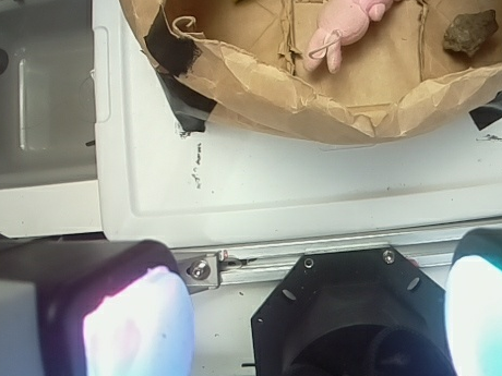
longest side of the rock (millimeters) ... 43
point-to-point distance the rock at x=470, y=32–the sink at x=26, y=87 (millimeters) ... 399
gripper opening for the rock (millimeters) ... 29
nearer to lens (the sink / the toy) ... toy
